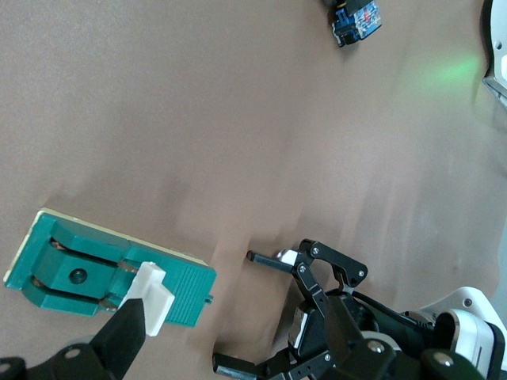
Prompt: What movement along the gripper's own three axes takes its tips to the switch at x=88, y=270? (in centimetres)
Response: Left by 8.0 cm, up by 1.6 cm, forward by 0.4 cm

